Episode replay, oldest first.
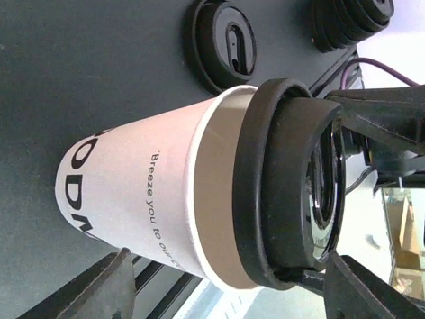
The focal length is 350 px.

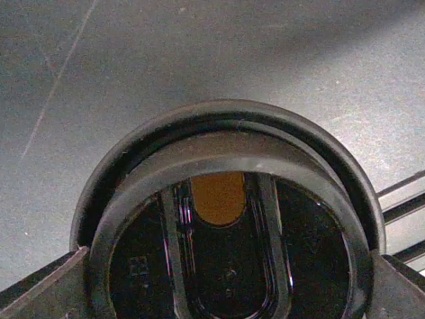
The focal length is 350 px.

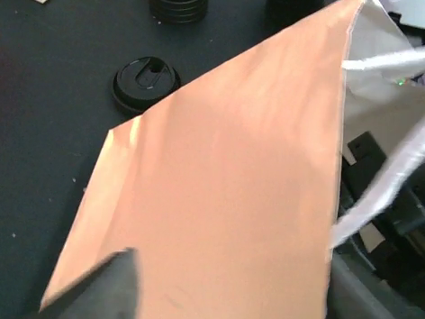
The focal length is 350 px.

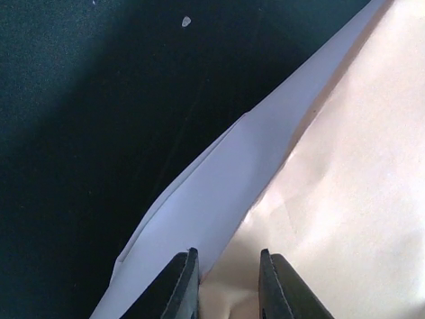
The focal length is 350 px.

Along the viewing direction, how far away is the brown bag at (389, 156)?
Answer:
9.7 centimetres
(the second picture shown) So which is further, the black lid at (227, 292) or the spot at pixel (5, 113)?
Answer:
The spot at pixel (5, 113)
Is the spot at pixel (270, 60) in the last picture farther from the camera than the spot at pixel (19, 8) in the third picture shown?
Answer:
No
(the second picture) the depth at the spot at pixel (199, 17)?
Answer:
19.7 centimetres
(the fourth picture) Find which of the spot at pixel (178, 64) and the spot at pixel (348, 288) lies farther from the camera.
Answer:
The spot at pixel (178, 64)
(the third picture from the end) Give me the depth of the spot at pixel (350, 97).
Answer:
20.4 centimetres
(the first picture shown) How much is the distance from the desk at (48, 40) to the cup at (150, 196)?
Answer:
12.1 centimetres
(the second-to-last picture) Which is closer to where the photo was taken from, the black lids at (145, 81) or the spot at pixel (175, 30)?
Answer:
The black lids at (145, 81)
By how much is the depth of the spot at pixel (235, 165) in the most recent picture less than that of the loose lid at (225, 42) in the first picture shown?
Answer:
18.2 centimetres
